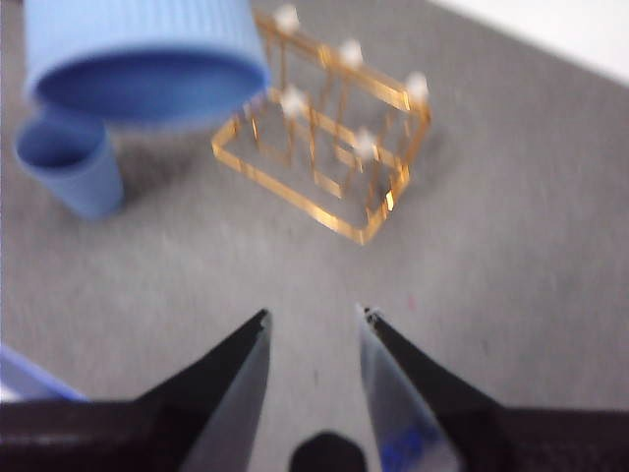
direct distance the held cup at (x=148, y=59)–the rack at (x=329, y=129) (centimetres): 35.3
distance point (x=405, y=160) to point (x=435, y=213) (centimetres): 11.2
point (x=513, y=79) → point (x=212, y=137) length (centimetres): 44.9
spatial distance point (x=36, y=328) to point (x=603, y=29) (centimetres): 82.2
